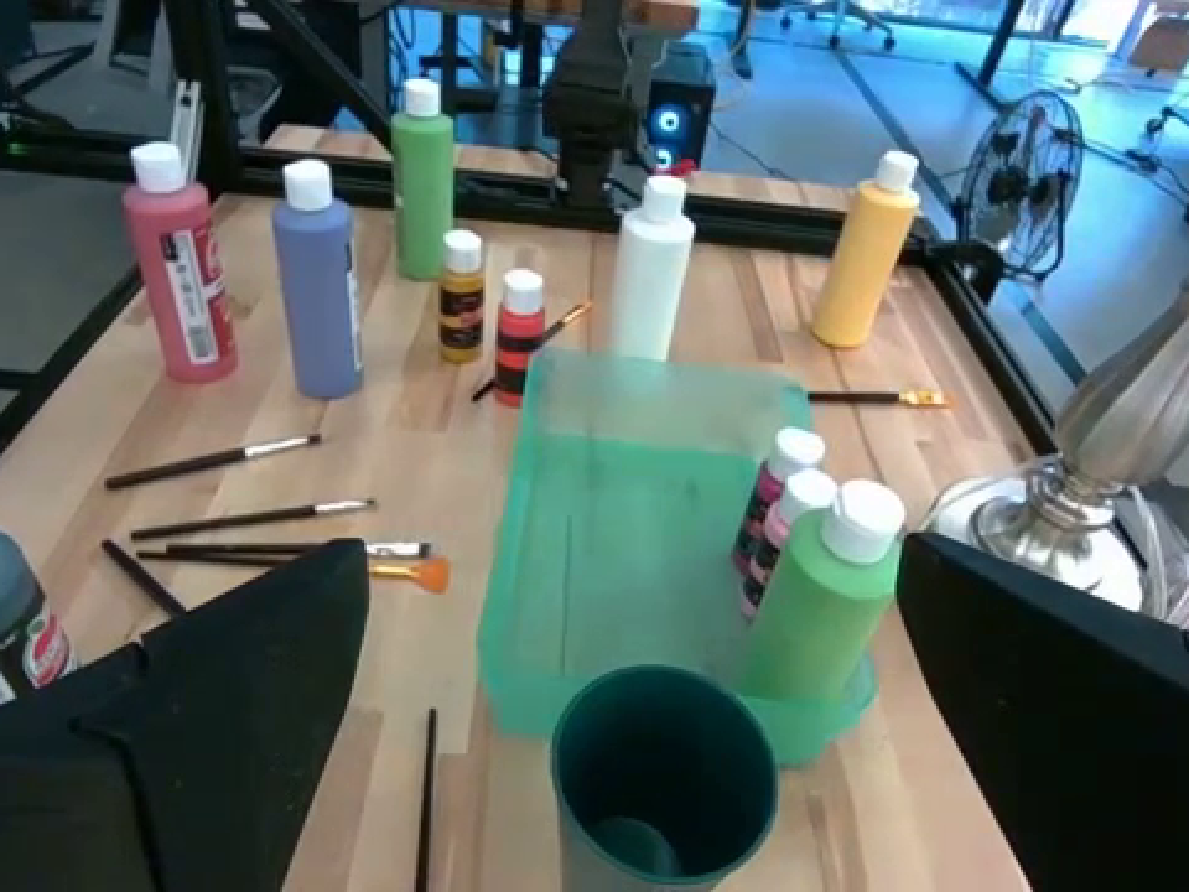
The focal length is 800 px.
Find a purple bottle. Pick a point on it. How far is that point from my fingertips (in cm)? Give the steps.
Where the fingertips would meet: pixel (654, 577), depth ≈ 10.9 cm
Purple bottle: pixel (315, 251), depth ≈ 49.6 cm
Ahead = object depth - fingertip depth = 49.6 - 10.9 = 38.7 cm
Right of the fingertips ≈ -17.3 cm
Down from the fingertips ≈ -13.6 cm
Distance = √(ahead² + right² + down²) = √(38.7² + (-17.3)² + (-13.6)²) = 44.5 cm
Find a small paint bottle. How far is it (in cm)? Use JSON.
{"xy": [518, 343], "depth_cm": 55.7}
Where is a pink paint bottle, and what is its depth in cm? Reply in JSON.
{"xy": [798, 444], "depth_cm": 43.2}
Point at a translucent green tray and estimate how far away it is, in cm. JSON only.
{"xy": [645, 437], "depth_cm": 57.8}
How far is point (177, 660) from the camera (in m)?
0.069
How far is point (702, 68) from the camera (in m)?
2.432
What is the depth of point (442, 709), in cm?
40.7
